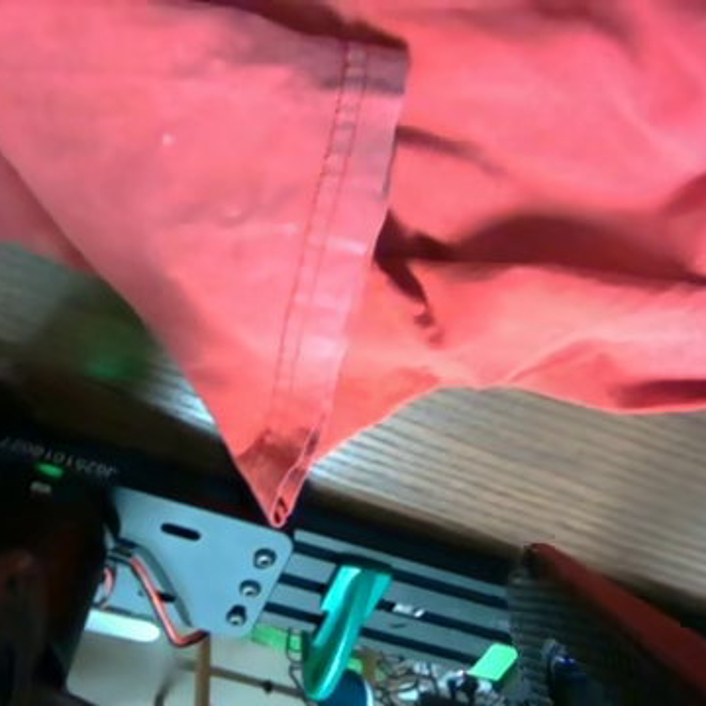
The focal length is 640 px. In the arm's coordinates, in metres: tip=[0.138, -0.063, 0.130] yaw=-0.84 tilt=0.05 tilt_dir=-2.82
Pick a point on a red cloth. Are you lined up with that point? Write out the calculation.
Red cloth: at (404, 197)
Spot straight below the gripper: (284, 280)
Error right in the image ≈ 0.038 m
Error up in the image ≈ 0.022 m
Image right, in the arm's axes = (cos(yaw), sin(yaw)) = (cos(-0.84), sin(-0.84)) = (0.667, -0.745)
Image up, in the arm's axes = (-sin(yaw), cos(yaw)) = (0.745, 0.667)
Move = error right × image right + error up × image up = 0.038 × (0.667, -0.745) + 0.022 × (0.745, 0.667) = (0.042, -0.014) m
Goal = tip + move = (0.138, -0.063) + (0.042, -0.014) = (0.180, -0.077) m
Distance to move = √(0.042² + (-0.014)²) = 0.044 m
Lined up (within 0.02 m)? 0.044 ≥ 0.02, so no
